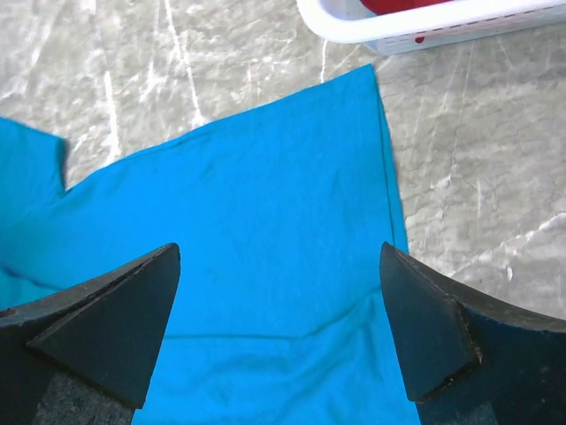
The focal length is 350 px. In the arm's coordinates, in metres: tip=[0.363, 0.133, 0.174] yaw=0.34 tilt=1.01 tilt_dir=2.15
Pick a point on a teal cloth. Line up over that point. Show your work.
Teal cloth: pixel (276, 197)
Spot straight below the gripper: (349, 248)
Gap right in the image ≈ -0.067 m
Gap up in the image ≈ 0.047 m
Image right, in the arm's axes = (cos(yaw), sin(yaw)) = (cos(0.34), sin(0.34)) = (0.943, 0.333)
Image up, in the arm's axes = (-sin(yaw), cos(yaw)) = (-0.333, 0.943)
Move = gap right × image right + gap up × image up = -0.067 × (0.943, 0.333) + 0.047 × (-0.333, 0.943) = (-0.079, 0.022) m
Goal = tip + move = (0.363, 0.133) + (-0.079, 0.022) = (0.284, 0.155) m
Length of the move = √((-0.079)² + 0.022²) = 0.082 m
Lined up to begin with (within 0.02 m)? 0.082 ≥ 0.02, so no
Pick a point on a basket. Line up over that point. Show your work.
Basket: pixel (340, 21)
Spot straight below the gripper: (349, 248)
Gap right in the image ≈ 0.017 m, after correcting for the viewing angle (in raw pixels, the point is left of the landing spot)
Gap up in the image ≈ 0.137 m
Image right, in the arm's axes = (cos(yaw), sin(yaw)) = (cos(0.34), sin(0.34)) = (0.943, 0.333)
Image up, in the arm's axes = (-sin(yaw), cos(yaw)) = (-0.333, 0.943)
Move = gap right × image right + gap up × image up = 0.017 × (0.943, 0.333) + 0.137 × (-0.333, 0.943) = (-0.030, 0.135) m
Goal = tip + move = (0.363, 0.133) + (-0.030, 0.135) = (0.333, 0.268) m
Length of the move = √((-0.030)² + 0.135²) = 0.138 m
Lined up to begin with (within 0.02 m)? 0.138 ≥ 0.02, so no
